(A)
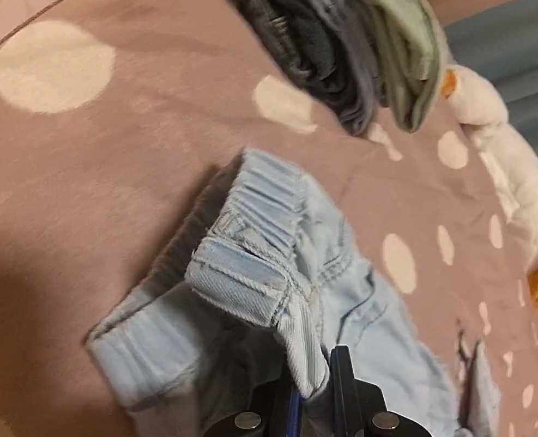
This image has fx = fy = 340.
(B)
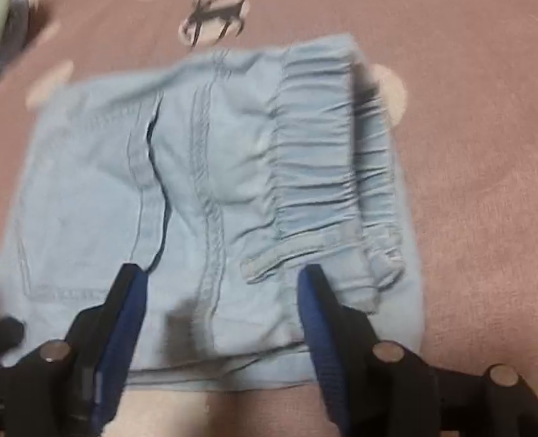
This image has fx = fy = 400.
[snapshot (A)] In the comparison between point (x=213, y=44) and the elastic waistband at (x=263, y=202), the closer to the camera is the elastic waistband at (x=263, y=202).
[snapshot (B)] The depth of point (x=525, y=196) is 15 centimetres.
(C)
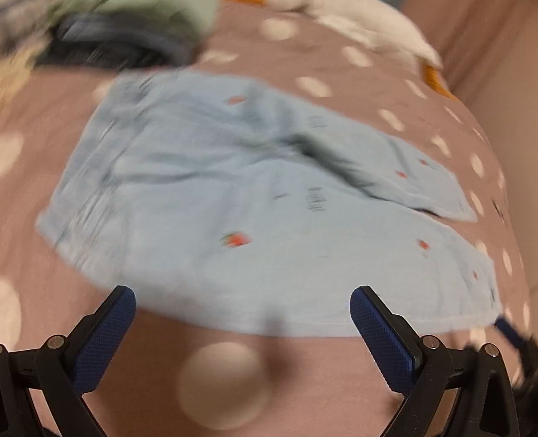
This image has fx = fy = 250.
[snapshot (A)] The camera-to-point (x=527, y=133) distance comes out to 100 centimetres.
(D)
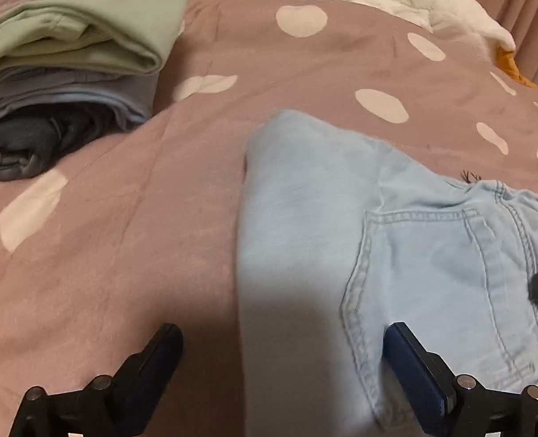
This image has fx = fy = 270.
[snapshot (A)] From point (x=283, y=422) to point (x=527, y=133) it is 142 centimetres.
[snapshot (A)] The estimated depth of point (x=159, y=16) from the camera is 19 centimetres.
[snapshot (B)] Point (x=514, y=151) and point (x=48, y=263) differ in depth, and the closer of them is point (x=514, y=151).
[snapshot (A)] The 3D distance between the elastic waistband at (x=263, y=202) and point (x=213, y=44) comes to 15 centimetres.
